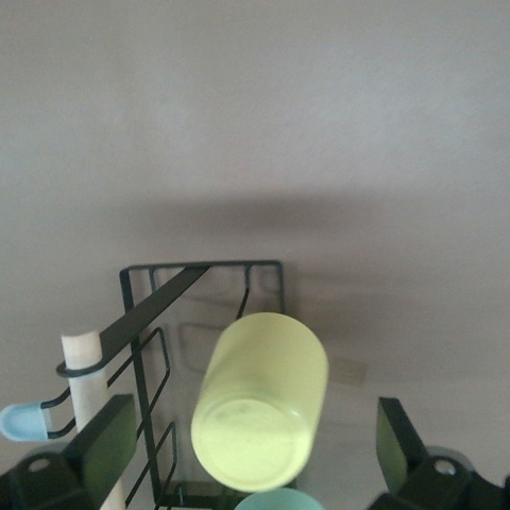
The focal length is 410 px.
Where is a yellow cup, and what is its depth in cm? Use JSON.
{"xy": [259, 404], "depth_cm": 18.6}
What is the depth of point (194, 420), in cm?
19.5
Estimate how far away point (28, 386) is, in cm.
37.1
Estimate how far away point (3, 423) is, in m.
0.198
